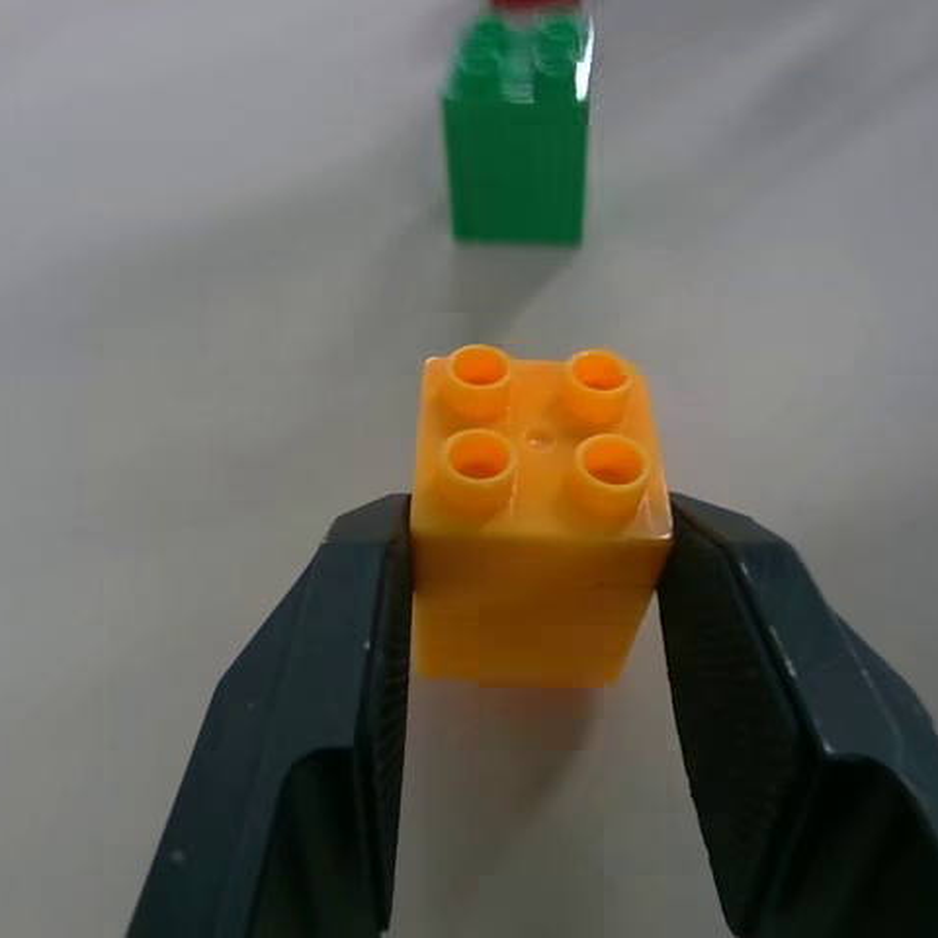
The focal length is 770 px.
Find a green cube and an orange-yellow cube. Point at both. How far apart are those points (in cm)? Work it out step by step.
Green cube: at (514, 96), depth ≈ 16.3 cm
Orange-yellow cube: at (542, 526), depth ≈ 9.0 cm
Difference across the image ≈ 8.7 cm
Depth difference = 16.3 − 9.0 = 7.3 cm
Straight-line distance = √(difference across the image² + depth difference²) = √(8.7² + 7.3²) = 11.4 cm
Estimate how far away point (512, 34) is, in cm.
18.0
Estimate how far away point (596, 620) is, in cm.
10.3
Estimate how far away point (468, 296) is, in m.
0.176
